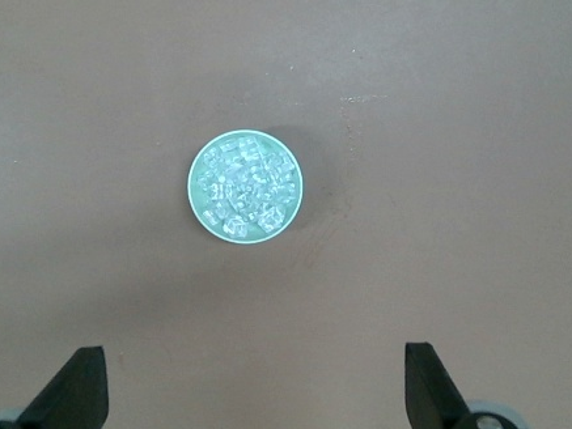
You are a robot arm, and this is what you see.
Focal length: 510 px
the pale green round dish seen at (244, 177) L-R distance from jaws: 3.9 cm left
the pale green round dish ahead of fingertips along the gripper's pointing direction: 44.8 cm
